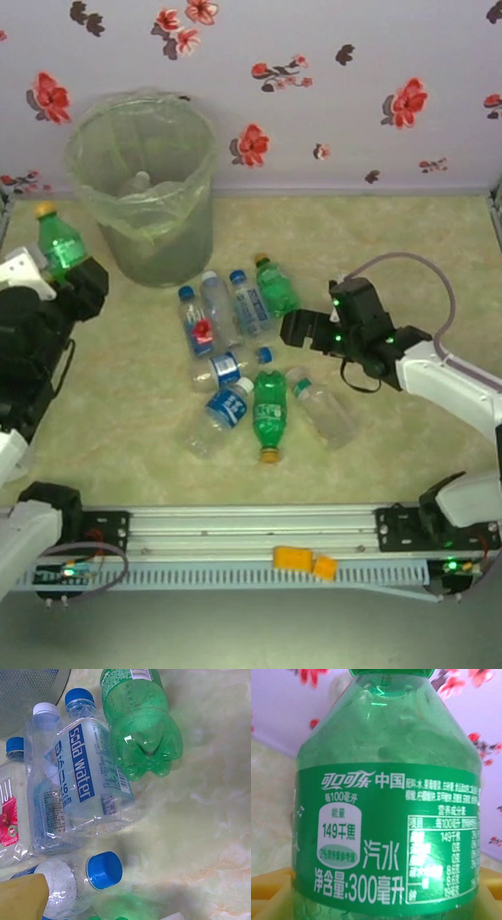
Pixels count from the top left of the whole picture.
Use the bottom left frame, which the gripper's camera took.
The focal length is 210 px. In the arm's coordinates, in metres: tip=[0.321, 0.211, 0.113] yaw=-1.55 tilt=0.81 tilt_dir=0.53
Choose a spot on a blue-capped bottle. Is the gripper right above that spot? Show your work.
Blue-capped bottle: pixel (85, 877)
Going straight down, the gripper lands at: (205, 866)
Gap right in the image ≈ -0.098 m
Gap up in the image ≈ -0.008 m
Image right, in the arm's axes = (cos(yaw), sin(yaw)) = (cos(-1.55), sin(-1.55)) = (0.021, -1.000)
Image up, in the arm's axes = (-sin(yaw), cos(yaw)) = (1.000, 0.021)
Move = gap right × image right + gap up × image up = -0.098 × (0.021, -1.000) + (-0.008) × (1.000, 0.021) = (-0.010, 0.098) m
Goal = tip + move = (0.321, 0.211) + (-0.010, 0.098) = (0.311, 0.309) m
Length of the move = √((-0.010)² + 0.098²) = 0.099 m
Lined up (within 0.02 m)? 0.099 ≥ 0.02, so no
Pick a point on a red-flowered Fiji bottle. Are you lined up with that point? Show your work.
Red-flowered Fiji bottle: pixel (9, 809)
Going straight down, the gripper lands at: (205, 866)
Gap right in the image ≈ -0.193 m
Gap up in the image ≈ 0.061 m
Image right, in the arm's axes = (cos(yaw), sin(yaw)) = (cos(-1.55), sin(-1.55)) = (0.021, -1.000)
Image up, in the arm's axes = (-sin(yaw), cos(yaw)) = (1.000, 0.021)
Move = gap right × image right + gap up × image up = -0.193 × (0.021, -1.000) + 0.061 × (1.000, 0.021) = (0.057, 0.194) m
Goal = tip + move = (0.321, 0.211) + (0.057, 0.194) = (0.378, 0.405) m
Length of the move = √(0.057² + 0.194²) = 0.202 m
Lined up (within 0.02 m)? 0.202 ≥ 0.02, so no
